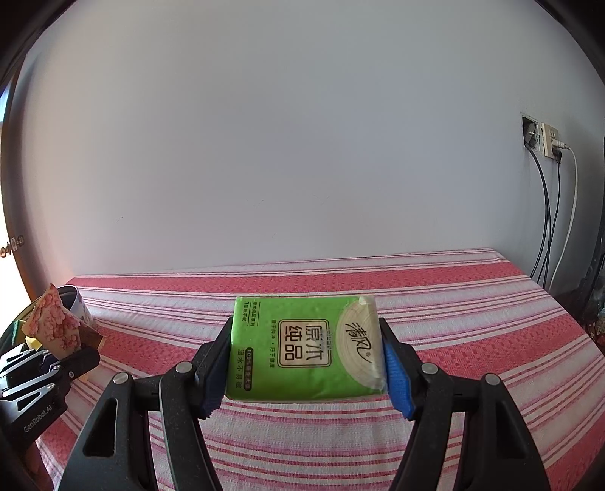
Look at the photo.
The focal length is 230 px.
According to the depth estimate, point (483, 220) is 35.2 centimetres from the camera.
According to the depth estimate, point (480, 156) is 30.3 centimetres from the camera.
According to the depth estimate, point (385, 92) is 27.8 centimetres from the camera.
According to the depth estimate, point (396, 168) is 33.0 centimetres from the camera.
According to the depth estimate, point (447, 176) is 32.7 centimetres from the camera.
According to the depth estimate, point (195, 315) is 28.1 centimetres from the camera.
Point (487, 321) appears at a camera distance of 20.2 centimetres.
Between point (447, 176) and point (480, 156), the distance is 9.0 centimetres.
